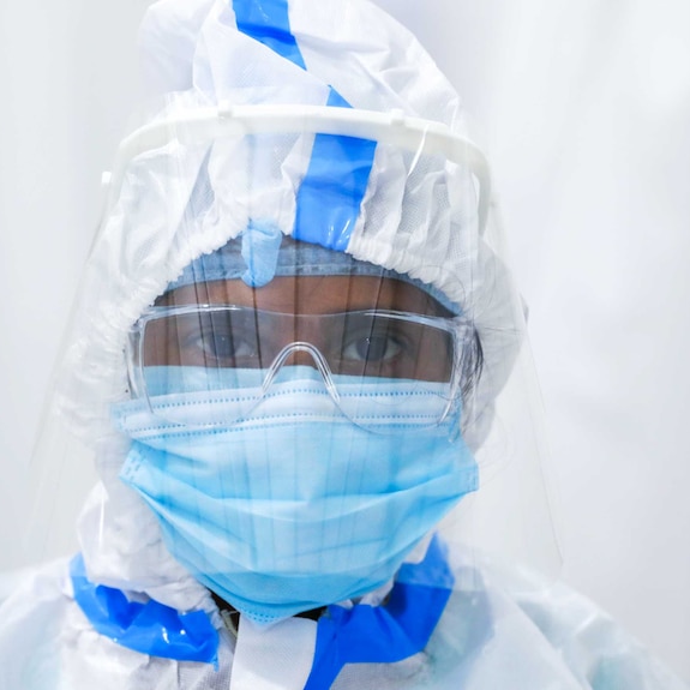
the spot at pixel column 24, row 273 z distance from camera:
29.0 in
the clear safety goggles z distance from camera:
22.4 in
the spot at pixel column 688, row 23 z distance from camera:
29.0 in
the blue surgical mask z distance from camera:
22.2 in
